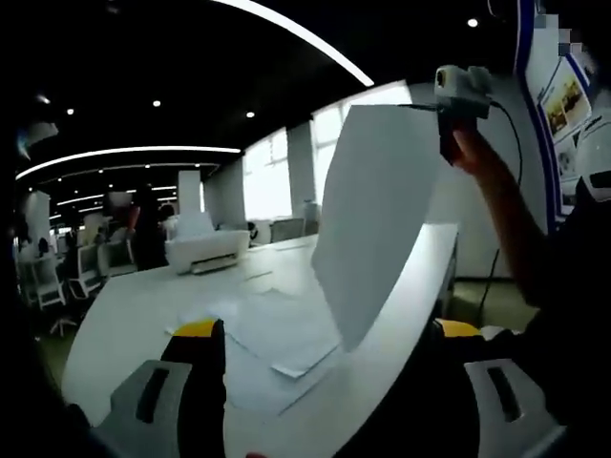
How much distance separates the camera from pixel (257, 305)?
[a] 0.13 m
[b] 0.43 m
[c] 0.07 m
[d] 0.23 m
b
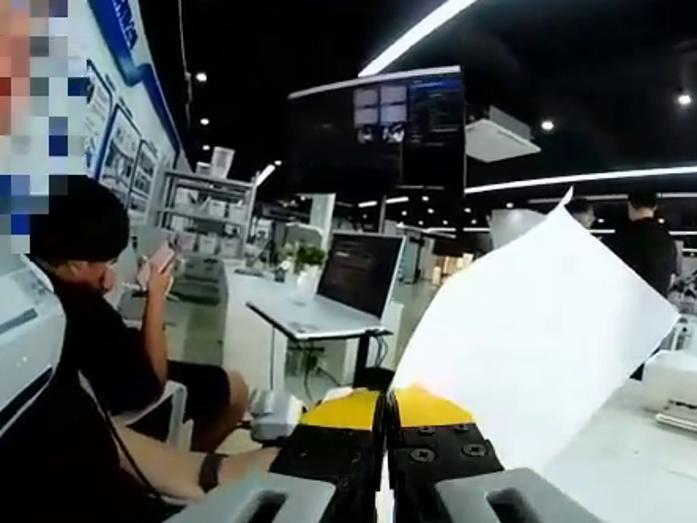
How much distance separates the camera from pixel (238, 320)?
[a] 1.09 m
[b] 1.84 m
b
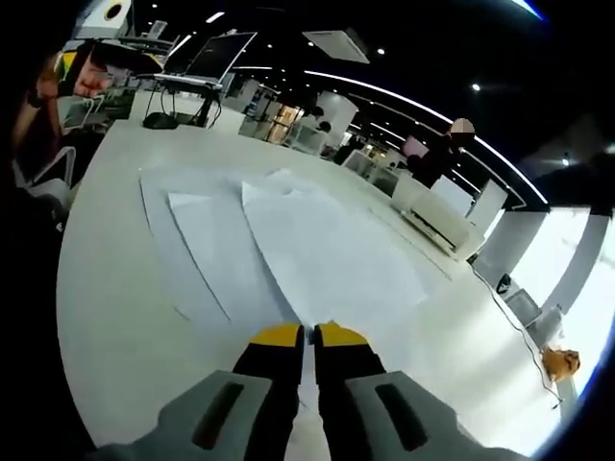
How much distance separates the camera from pixel (363, 160)?
[a] 5.44 m
[b] 0.66 m
[c] 1.33 m
[d] 2.69 m
d
